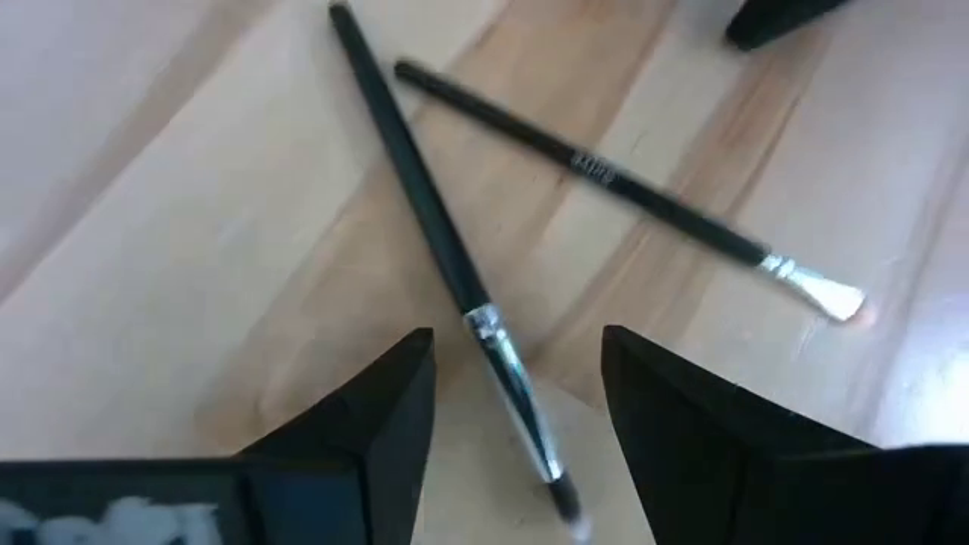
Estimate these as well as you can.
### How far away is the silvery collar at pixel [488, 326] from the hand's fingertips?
0.5 in

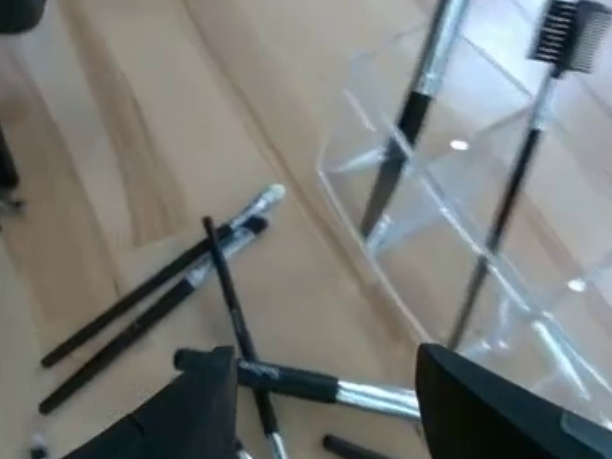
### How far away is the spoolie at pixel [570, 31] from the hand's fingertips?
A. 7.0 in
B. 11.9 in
A

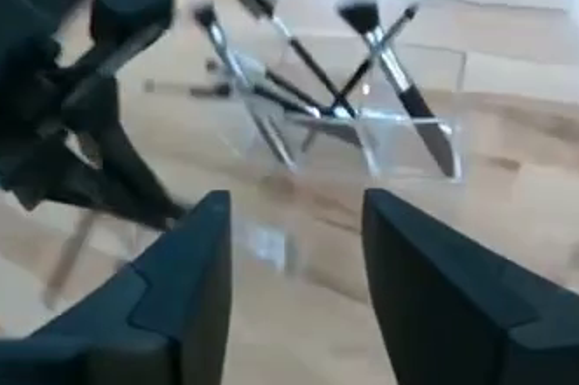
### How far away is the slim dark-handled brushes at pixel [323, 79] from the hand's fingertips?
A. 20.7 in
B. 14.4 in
B

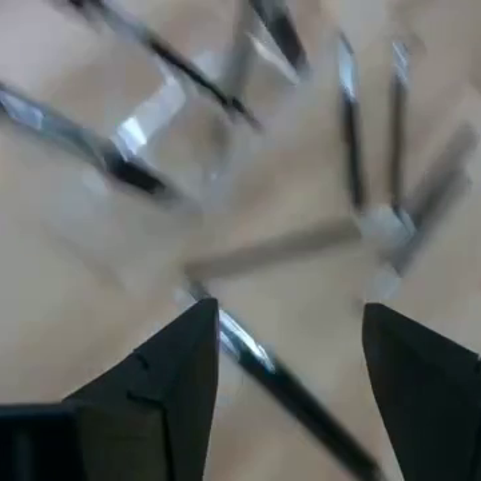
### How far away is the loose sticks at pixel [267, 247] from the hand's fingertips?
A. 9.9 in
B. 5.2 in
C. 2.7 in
B

